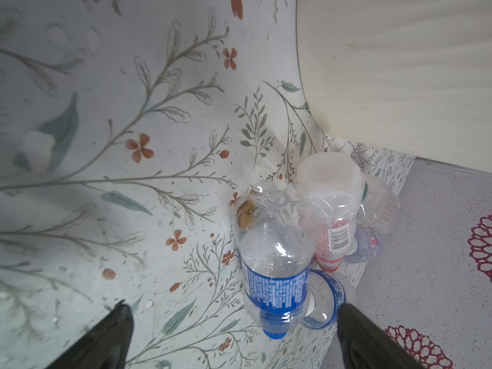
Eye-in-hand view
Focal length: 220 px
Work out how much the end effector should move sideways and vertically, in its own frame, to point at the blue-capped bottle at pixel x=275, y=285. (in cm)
It's 3.0 centimeters right and 4.1 centimeters down in the gripper's frame.
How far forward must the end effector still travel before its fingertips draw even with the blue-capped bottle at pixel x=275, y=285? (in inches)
Around 2.1 inches forward.
